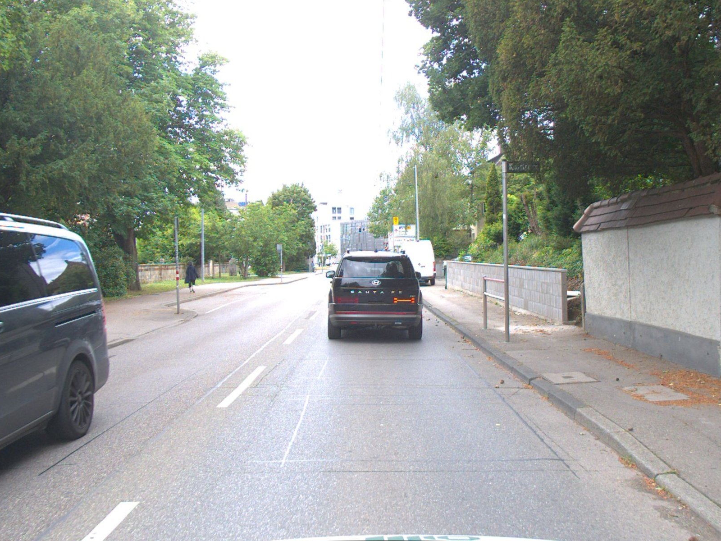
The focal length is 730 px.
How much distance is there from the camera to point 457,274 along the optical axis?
33.4 m

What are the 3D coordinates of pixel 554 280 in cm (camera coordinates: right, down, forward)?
(435, 21, 1619)

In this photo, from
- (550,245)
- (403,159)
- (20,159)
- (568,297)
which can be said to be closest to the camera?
(568,297)

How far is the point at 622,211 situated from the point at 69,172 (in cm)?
1544

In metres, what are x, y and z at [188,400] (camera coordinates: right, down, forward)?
(-1.79, 1.29, 7.68)

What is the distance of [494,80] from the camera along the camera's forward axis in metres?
10.1

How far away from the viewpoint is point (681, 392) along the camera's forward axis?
282 inches

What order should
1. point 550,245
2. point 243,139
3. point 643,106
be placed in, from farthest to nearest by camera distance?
point 243,139
point 550,245
point 643,106

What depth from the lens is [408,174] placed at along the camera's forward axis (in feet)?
202

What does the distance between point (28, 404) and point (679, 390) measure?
6.00 meters

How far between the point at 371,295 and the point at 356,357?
2524 millimetres

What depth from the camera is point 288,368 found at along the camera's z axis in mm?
10005

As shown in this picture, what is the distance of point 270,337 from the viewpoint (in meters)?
13.8

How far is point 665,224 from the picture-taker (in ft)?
32.0

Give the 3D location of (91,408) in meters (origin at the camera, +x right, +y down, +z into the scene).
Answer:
(-2.53, 1.23, 6.95)

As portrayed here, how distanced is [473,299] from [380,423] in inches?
686

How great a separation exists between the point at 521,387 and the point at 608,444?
264 centimetres

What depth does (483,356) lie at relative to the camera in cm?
1116

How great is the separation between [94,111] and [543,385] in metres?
17.9

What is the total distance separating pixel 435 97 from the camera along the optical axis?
19.4 meters

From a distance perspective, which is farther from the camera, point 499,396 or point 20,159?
point 20,159

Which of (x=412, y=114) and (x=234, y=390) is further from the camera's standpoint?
(x=412, y=114)

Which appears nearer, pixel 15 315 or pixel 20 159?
pixel 15 315
